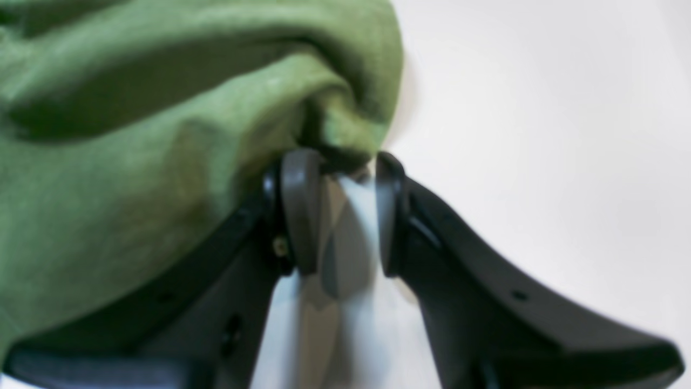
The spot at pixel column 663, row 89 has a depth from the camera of 12.9 cm.
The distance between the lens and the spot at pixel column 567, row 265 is 11.5 cm.
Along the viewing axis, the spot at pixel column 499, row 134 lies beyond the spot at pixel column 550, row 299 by 6.8 cm.
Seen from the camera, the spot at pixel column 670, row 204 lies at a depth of 12.0 cm.
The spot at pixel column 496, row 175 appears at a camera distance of 11.9 cm.
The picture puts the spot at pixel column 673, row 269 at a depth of 11.3 cm.
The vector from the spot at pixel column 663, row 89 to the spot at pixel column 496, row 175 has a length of 9.0 cm.
